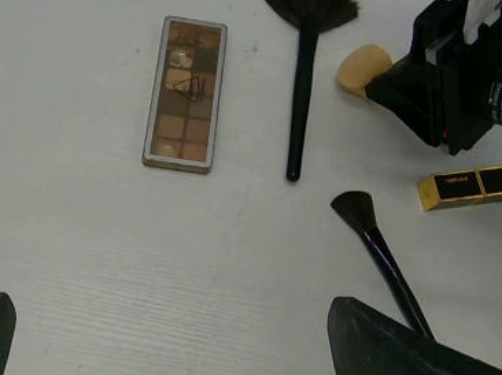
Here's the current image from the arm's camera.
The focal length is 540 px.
from the camera's view, the brown palette near (183, 125) is, relative to the small brush near (307, 3), on the left.
The way the brown palette near (183, 125) must go, vertically in the frame, to land at the small brush near (307, 3) is up.
